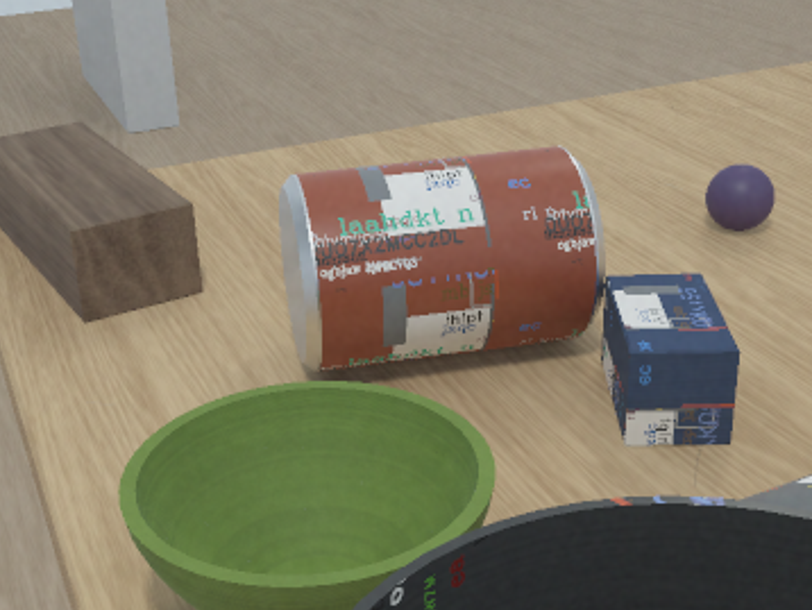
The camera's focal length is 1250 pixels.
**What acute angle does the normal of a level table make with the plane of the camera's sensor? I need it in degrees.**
25

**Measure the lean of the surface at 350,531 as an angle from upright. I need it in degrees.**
43

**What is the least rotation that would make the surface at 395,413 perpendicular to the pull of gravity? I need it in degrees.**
76

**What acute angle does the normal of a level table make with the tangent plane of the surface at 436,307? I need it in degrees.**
5

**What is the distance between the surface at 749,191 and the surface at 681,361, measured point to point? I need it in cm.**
19.0

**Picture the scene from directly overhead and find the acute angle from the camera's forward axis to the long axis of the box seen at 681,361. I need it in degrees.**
1

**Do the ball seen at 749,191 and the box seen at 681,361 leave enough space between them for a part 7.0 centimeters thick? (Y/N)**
Y.

